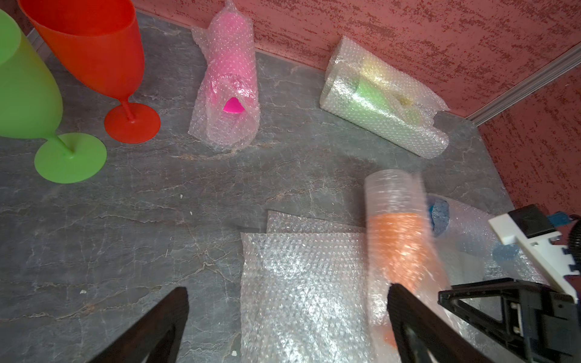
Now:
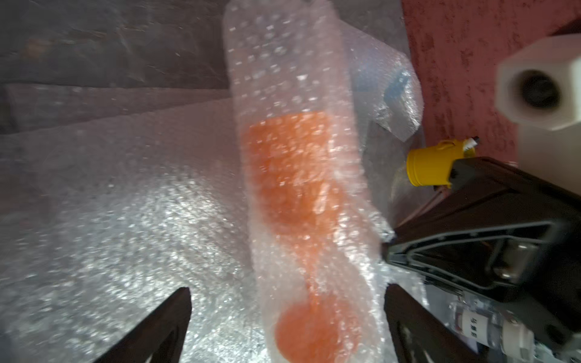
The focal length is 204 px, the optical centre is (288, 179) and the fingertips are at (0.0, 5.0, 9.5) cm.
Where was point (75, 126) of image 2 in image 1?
[285, 234]
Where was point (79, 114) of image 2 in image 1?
[286, 228]
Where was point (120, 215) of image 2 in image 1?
[290, 293]
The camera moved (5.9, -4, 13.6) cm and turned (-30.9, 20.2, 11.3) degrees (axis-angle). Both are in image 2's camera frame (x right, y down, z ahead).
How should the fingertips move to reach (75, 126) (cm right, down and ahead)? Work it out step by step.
Match in image 1: (285, 234)
Lens distortion: small
Corrected for the turn = (285, 234) rotated by (30.9, -20.2, -11.3) degrees = (208, 128)
Parallax in x = 208 - 75 = 133 px
Pixels from centre = 208 - 288 = -80 px
Depth = (focal length * move right - pixels from centre * move ahead) / parallax = (204 * 5.9 - (-80) * 13.6) / 133 = (1203.6 - (-1088)) / 133 = 2291.6 / 133 = 17.2 cm
Right of the camera ~ -18.0 cm
Down from the camera ~ -4.2 cm
Offset = (right, down, depth) - fingertips = (-18.0, -4.2, 17.2) - (0.0, 5.0, 9.5) = (-18.0, -9.2, 7.7) cm
Between the fingers? no
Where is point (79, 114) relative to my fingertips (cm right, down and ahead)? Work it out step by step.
Match in image 1: (286, 228)
Lens distortion: small
Corrected for the turn = (286, 228) rotated by (30.9, -20.2, -11.3) degrees = (208, 121)
Parallax in x = 208 - 79 = 129 px
Pixels from centre = 208 - 288 = -80 px
Depth = (focal length * move right - pixels from centre * move ahead) / parallax = (204 * 5.9 - (-80) * 13.6) / 129 = (1203.6 - (-1088)) / 129 = 2291.6 / 129 = 17.8 cm
Right of the camera ~ -18.3 cm
Down from the camera ~ -5.4 cm
Offset = (right, down, depth) - fingertips = (-18.3, -5.4, 17.8) - (0.0, 5.0, 9.5) = (-18.3, -10.4, 8.3) cm
Between the fingers? no
